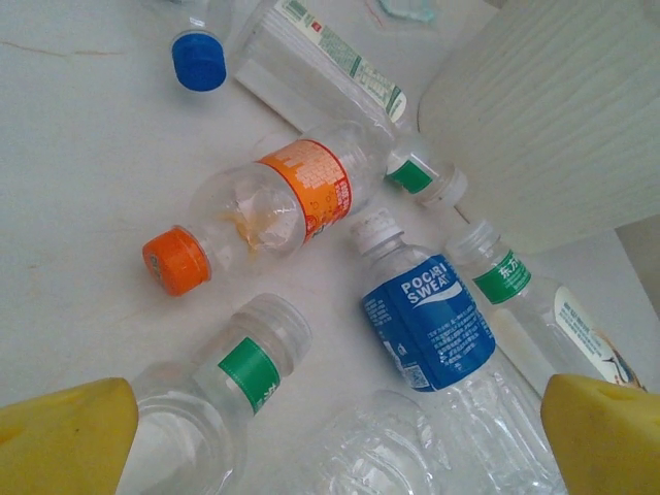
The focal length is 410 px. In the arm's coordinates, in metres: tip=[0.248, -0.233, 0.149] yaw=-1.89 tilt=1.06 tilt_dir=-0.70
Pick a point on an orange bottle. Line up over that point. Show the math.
Orange bottle: pixel (304, 197)
Spot straight below the gripper: (221, 425)
Error right in the image ≈ 0.030 m
Error up in the image ≈ 0.112 m
Image right, in the arm's axes = (cos(yaw), sin(yaw)) = (cos(-1.89), sin(-1.89)) = (-0.314, -0.949)
Image up, in the arm's axes = (-sin(yaw), cos(yaw)) = (0.949, -0.314)
Move = error right * image right + error up * image up = 0.030 * (-0.314, -0.949) + 0.112 * (0.949, -0.314) = (0.097, -0.064) m
Target = tip + move = (0.248, -0.233) + (0.097, -0.064) = (0.345, -0.297) m
Distance to move = sqrt(0.097^2 + (-0.064)^2) = 0.116 m
Lined up already (within 0.02 m)? 0.116 >= 0.02, so no
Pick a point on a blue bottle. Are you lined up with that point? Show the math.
Blue bottle: pixel (428, 321)
Spot straight below the gripper: (221, 425)
Error right in the image ≈ 0.116 m
Error up in the image ≈ 0.059 m
Image right, in the arm's axes = (cos(yaw), sin(yaw)) = (cos(-1.89), sin(-1.89)) = (-0.314, -0.949)
Image up, in the arm's axes = (-sin(yaw), cos(yaw)) = (0.949, -0.314)
Move = error right * image right + error up * image up = 0.116 * (-0.314, -0.949) + 0.059 * (0.949, -0.314) = (0.020, -0.129) m
Target = tip + move = (0.248, -0.233) + (0.020, -0.129) = (0.268, -0.362) m
Distance to move = sqrt(0.020^2 + (-0.129)^2) = 0.131 m
Lined up (within 0.02 m)? 0.131 >= 0.02, so no
